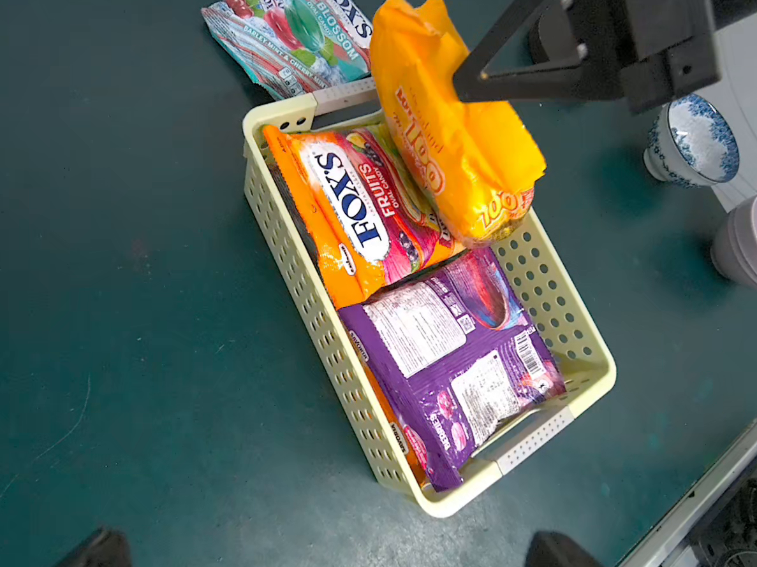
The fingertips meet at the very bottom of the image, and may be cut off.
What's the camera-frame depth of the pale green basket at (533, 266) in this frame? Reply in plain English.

The pale green basket at (533, 266) appears at a camera distance of 37.5 cm.

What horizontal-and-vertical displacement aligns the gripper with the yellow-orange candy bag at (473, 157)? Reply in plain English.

In the wrist camera view, aligning the jaws with the yellow-orange candy bag at (473, 157) takes a move of 8.4 cm to the right and 5.2 cm up.

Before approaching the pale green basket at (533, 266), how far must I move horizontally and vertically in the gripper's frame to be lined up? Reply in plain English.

The sideways and vertical offset from the gripper's axis to the pale green basket at (533, 266) is 17.9 cm to the right and 4.6 cm down.

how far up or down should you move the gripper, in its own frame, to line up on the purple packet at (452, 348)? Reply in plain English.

The up/down offset of the purple packet at (452, 348) from the tool axis, in the gripper's frame, is 7.5 cm down.

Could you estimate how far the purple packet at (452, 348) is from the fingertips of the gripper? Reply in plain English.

The separation between the fingertips and the purple packet at (452, 348) measures 23.9 cm.

